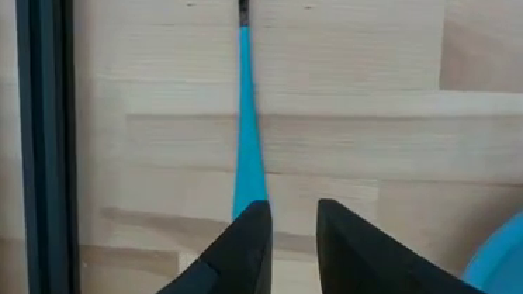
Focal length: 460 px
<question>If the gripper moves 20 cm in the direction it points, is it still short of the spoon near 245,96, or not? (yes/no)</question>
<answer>no</answer>
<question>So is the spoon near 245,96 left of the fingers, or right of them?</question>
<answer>left</answer>
